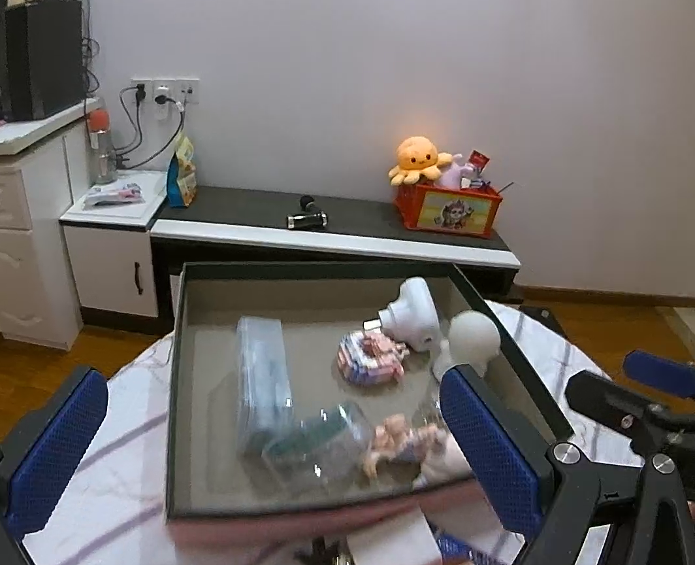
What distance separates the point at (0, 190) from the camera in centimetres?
around 71.6 centimeters

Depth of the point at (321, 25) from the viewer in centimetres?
around 107.9 centimeters

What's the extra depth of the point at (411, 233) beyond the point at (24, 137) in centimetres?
around 56.5 centimeters

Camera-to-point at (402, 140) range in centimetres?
around 133.0 centimeters

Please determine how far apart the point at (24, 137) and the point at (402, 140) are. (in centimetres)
around 117.0 centimeters

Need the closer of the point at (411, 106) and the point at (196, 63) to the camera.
the point at (196, 63)

